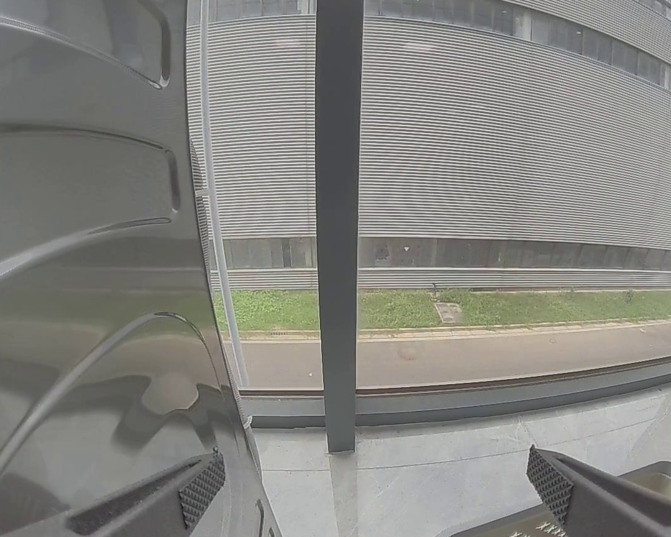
depth reading for point column 377, row 153 - 24.3 in
closest to lens, point column 602, row 326 or point column 101, row 444 - point column 101, row 444
depth of point column 187, row 432 - 7.9 in
distance from camera to point column 477, row 112 - 22.8 in
